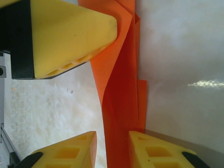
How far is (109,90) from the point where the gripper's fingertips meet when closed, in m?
0.032

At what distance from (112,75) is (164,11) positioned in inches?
1.99

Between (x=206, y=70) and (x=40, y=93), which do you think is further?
(x=40, y=93)

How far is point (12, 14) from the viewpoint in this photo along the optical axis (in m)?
0.084

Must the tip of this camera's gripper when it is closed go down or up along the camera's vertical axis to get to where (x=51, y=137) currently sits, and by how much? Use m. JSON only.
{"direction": "down", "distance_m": 0.037}

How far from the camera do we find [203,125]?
6.9 centimetres

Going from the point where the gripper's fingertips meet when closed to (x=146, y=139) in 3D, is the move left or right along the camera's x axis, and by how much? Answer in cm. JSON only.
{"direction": "right", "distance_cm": 1.9}

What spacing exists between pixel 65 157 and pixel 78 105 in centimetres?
7.6

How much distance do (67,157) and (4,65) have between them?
524mm

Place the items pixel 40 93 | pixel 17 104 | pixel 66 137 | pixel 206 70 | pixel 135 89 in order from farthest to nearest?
pixel 17 104 → pixel 40 93 → pixel 66 137 → pixel 135 89 → pixel 206 70

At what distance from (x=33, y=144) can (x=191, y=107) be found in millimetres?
267

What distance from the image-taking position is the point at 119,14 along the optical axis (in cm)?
8.8

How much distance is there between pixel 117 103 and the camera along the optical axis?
0.096 meters

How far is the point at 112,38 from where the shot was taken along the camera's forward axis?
0.275 feet

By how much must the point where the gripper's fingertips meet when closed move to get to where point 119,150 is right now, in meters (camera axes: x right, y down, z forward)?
(0.005, 0.010, 0.002)

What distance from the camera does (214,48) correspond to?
6.6 cm

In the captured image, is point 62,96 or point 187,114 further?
point 62,96

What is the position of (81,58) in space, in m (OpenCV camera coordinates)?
(-0.020, -0.017, 0.090)

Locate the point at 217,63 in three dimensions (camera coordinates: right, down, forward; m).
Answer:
(0.050, -0.011, 0.065)

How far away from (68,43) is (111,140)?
7.1 cm

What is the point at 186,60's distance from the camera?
0.074 m

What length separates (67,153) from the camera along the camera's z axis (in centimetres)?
7.2

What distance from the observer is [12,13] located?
84mm

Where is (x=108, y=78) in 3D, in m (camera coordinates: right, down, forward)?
(-0.003, -0.005, 0.095)

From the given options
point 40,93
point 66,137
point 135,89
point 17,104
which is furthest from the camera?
point 17,104

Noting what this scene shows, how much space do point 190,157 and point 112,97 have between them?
0.056 metres

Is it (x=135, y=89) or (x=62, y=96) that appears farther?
(x=62, y=96)
